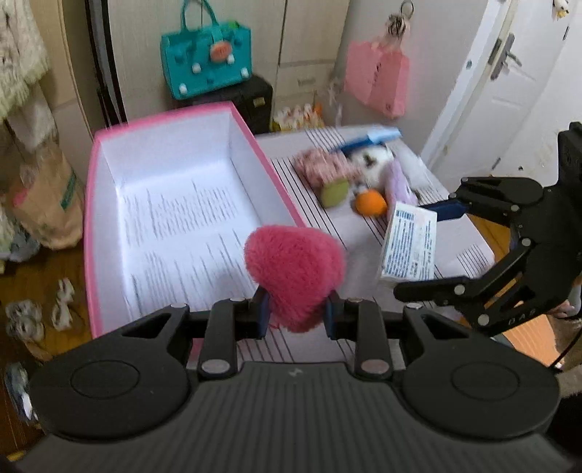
Input: Depth of the white plush @ (371, 160) from the viewer (centimeters)?
Output: 41.0 cm
Input: distance camera the open pink box @ (91, 218)
Give it in centimeters.
Output: 22.0 cm
Input: Could you check which is nearer to the camera, the fluffy pink heart plush @ (294, 271) or the floral pouch @ (319, 168)?
Output: the fluffy pink heart plush
Input: Given the orange ball @ (371, 204) and the pack @ (410, 245), return the one farther from the camera.
Output: the orange ball
Input: For a two-finger grasp, how wide is the fluffy pink heart plush @ (294, 271) (centimeters)?
Output: 4.5 cm
